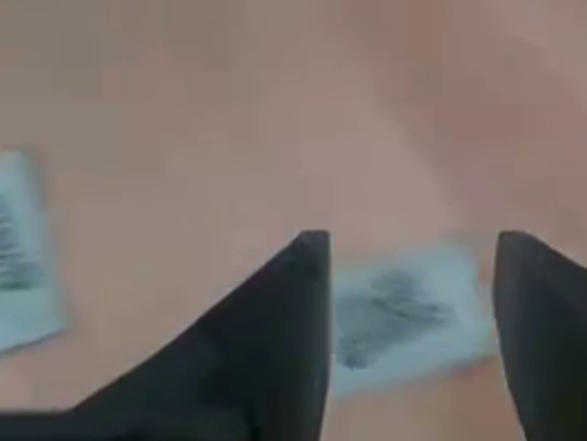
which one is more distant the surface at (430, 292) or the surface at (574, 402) the surface at (430, 292)
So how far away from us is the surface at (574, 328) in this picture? roughly 3.0in
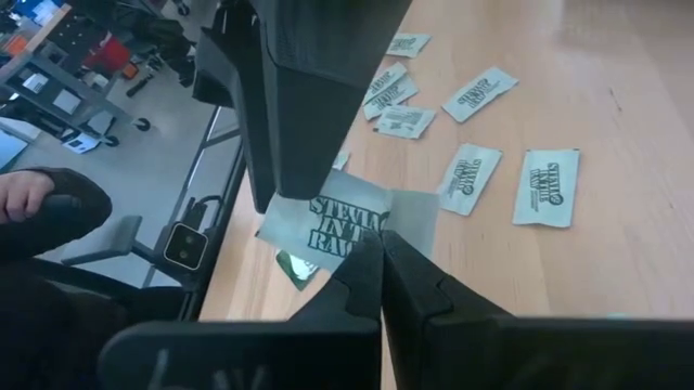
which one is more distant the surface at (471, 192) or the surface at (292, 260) the surface at (292, 260)
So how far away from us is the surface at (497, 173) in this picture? roughly 10.7in
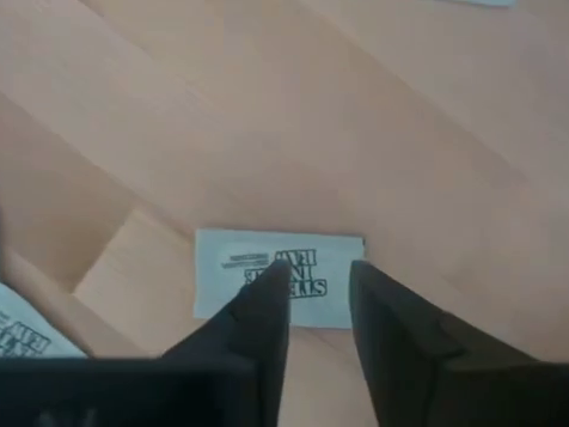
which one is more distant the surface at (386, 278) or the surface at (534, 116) the surface at (534, 116)
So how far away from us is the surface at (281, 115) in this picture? roughly 5.8in
